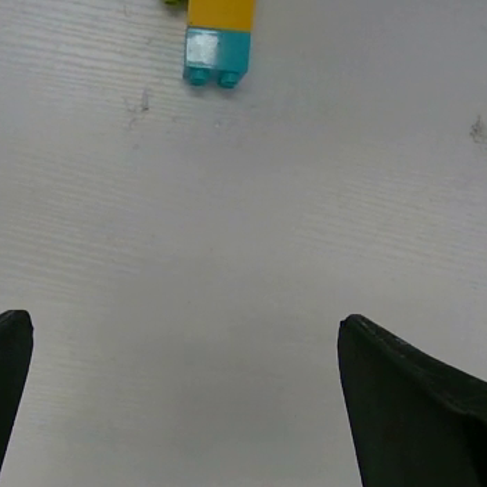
For the yellow-orange brick, what's the left/right correction for the gripper?
1.7 centimetres right
Do we move right or left to line up with the cyan lego?
Options: right | left
right
What's the approach-axis offset to the cyan lego from the fingertips?
Options: 8.4 centimetres | 16.2 centimetres
16.2 centimetres
